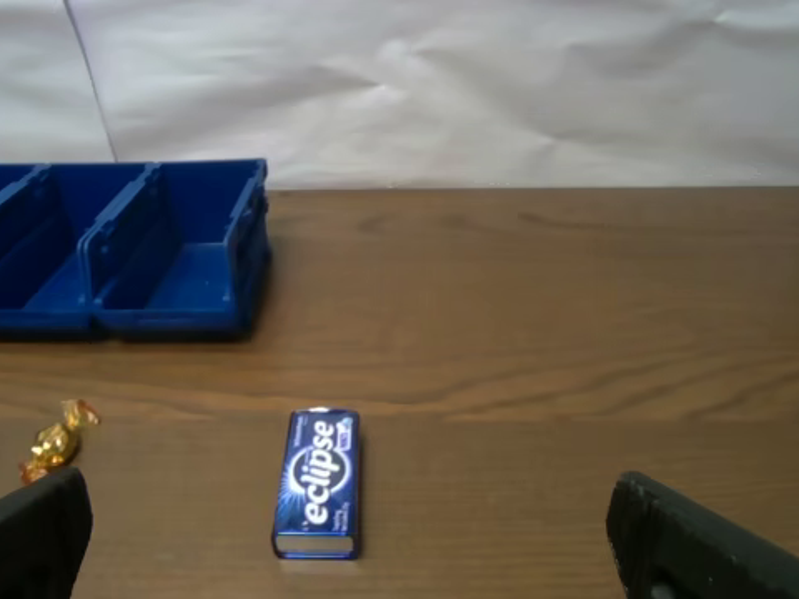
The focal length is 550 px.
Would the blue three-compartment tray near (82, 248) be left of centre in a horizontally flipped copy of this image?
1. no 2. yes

1

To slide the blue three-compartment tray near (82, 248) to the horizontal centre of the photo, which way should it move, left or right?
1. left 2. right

2

